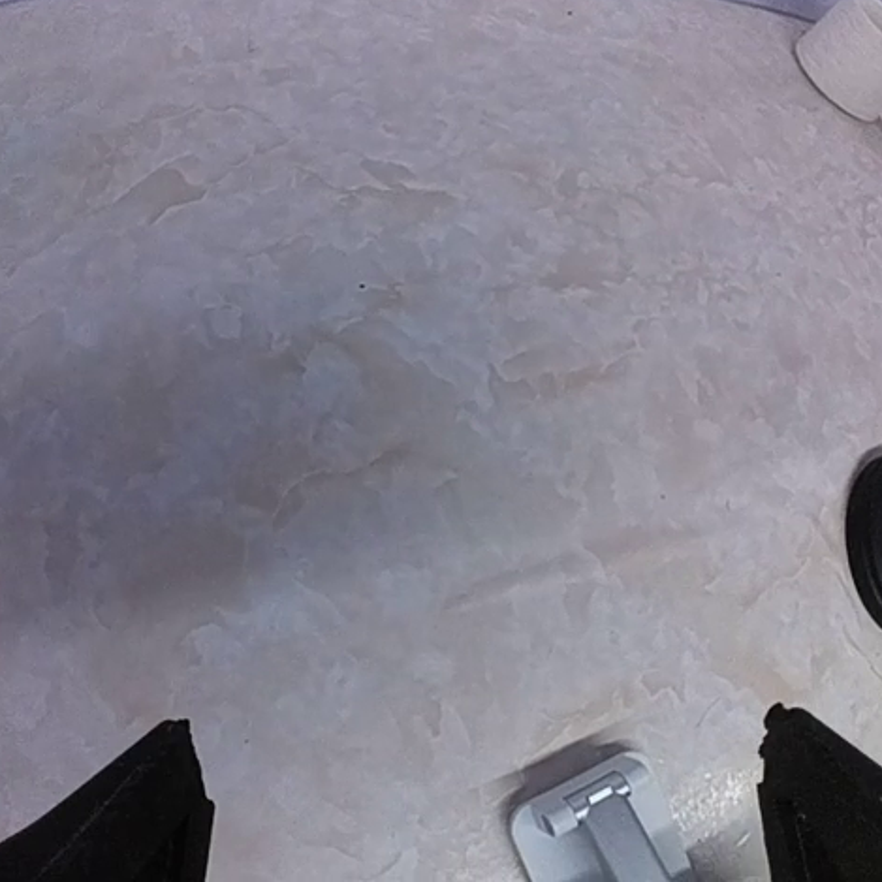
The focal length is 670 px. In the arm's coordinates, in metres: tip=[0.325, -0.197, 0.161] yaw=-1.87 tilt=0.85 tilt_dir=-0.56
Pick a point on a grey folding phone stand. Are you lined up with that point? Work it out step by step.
Grey folding phone stand: pixel (598, 826)
Where the gripper would land, going straight down: (367, 710)
Offset right in the picture ≈ 0.082 m
Offset up in the picture ≈ -0.048 m
Picture right, in the arm's axes = (cos(yaw), sin(yaw)) = (cos(-1.87), sin(-1.87)) = (-0.295, -0.956)
Picture up, in the arm's axes = (-sin(yaw), cos(yaw)) = (0.956, -0.295)
Move = offset right * picture right + offset up * picture up = 0.082 * (-0.295, -0.956) + (-0.048) * (0.956, -0.295) = (-0.070, -0.064) m
New position = tip + move = (0.325, -0.197) + (-0.070, -0.064) = (0.255, -0.261) m
Length of the move = sqrt((-0.070)^2 + (-0.064)^2) = 0.095 m
Lined up (within 0.02 m)? 0.095 >= 0.02, so no
